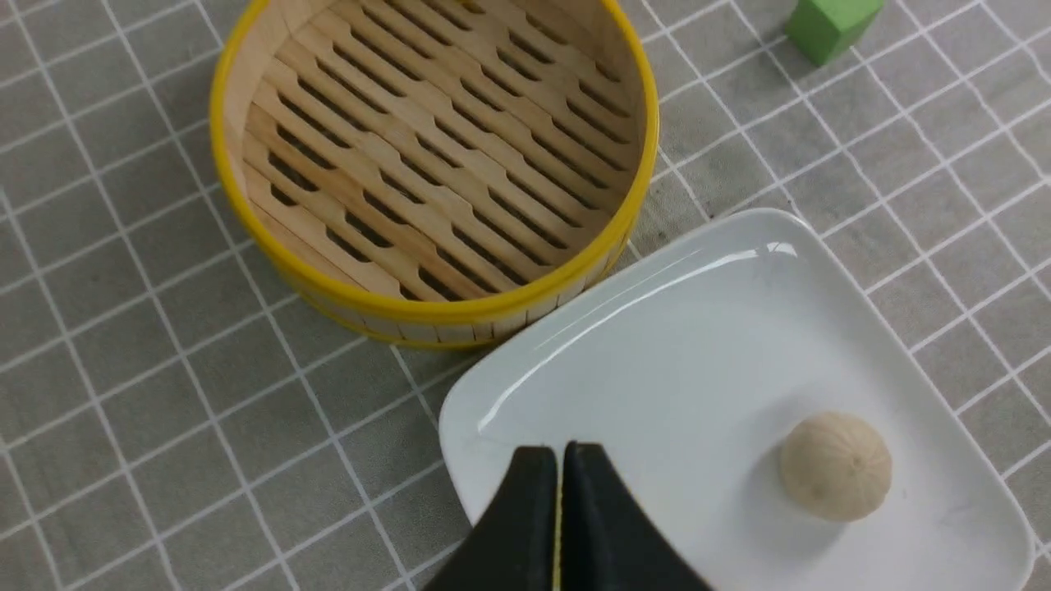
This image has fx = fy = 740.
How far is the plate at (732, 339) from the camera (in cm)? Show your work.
Real size: about 27.5 cm
Edge pixels: (446, 400), (943, 400)
Apparent size = 943 - 446 = 497 px
Distance from the camera = focal length * real size / apparent size = 740 * 27.5 / 497 = 40.9 cm
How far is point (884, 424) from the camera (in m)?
0.406
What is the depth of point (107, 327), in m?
0.402
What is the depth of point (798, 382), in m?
0.404
